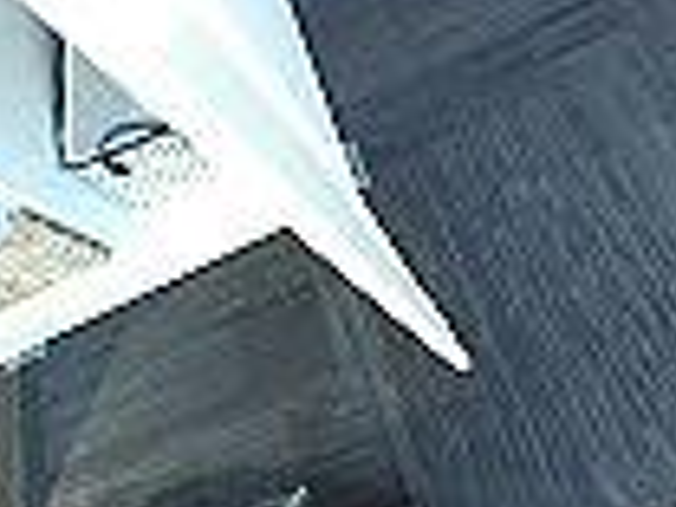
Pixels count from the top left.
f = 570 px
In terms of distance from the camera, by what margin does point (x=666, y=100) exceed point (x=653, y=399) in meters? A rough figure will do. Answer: 0.13 m
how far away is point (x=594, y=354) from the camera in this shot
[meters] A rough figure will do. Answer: 0.79 m
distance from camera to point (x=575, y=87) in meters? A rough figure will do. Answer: 0.94 m
